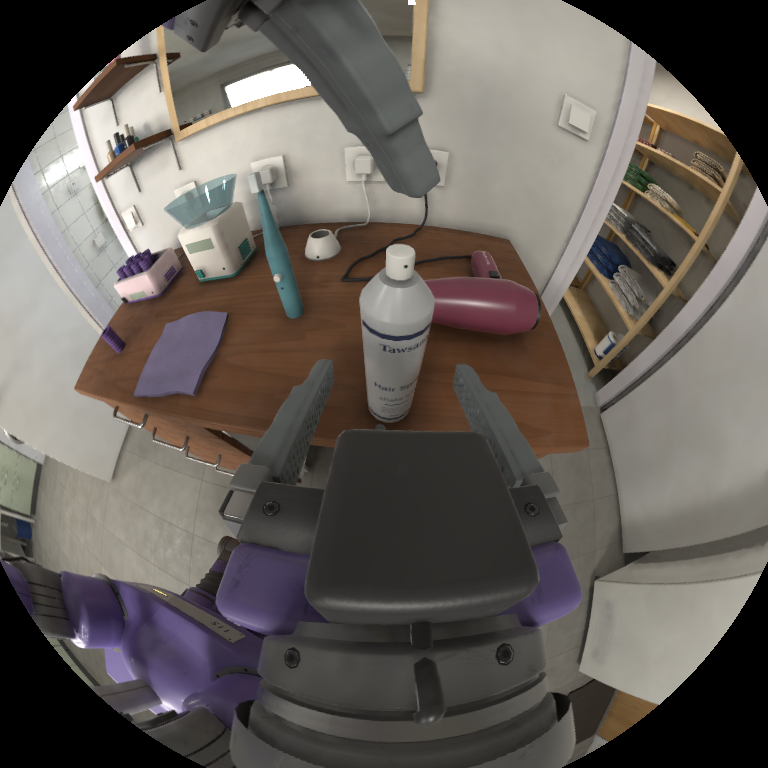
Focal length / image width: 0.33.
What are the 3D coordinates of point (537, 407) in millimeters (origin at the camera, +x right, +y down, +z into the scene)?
(199, 30, 288)

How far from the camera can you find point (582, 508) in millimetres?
954

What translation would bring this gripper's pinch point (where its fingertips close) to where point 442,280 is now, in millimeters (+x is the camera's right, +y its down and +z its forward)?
(69, -126, 137)

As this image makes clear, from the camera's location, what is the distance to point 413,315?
0.142m

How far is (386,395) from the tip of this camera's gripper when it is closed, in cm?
5.6

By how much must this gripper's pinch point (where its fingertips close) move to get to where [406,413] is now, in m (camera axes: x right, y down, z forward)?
(0.018, 0.040, 0.108)

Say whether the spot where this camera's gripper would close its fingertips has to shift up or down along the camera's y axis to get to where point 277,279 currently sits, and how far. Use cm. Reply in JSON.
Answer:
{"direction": "up", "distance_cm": 12.4}

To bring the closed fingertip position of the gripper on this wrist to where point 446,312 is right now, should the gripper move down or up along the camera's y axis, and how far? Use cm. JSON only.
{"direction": "up", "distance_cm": 8.3}

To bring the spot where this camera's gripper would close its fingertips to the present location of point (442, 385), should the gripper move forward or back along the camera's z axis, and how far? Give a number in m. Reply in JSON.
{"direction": "forward", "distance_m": 0.134}

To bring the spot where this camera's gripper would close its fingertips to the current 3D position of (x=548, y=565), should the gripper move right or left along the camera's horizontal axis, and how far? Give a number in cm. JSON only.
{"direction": "right", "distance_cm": 3.0}

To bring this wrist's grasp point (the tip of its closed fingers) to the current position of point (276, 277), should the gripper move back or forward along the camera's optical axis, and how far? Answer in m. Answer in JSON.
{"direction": "forward", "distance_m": 0.111}

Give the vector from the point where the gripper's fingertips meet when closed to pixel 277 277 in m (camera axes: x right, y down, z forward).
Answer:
(-0.140, -0.125, 0.112)

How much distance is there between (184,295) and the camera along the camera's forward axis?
1.321ft

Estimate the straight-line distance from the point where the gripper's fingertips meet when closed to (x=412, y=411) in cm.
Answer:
12.5

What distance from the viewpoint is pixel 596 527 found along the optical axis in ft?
2.912

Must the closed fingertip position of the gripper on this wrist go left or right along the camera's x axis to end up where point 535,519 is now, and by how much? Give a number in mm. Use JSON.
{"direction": "right", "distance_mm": 32}

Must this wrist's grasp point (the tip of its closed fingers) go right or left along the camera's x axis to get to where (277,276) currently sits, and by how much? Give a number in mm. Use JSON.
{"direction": "left", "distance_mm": 140}
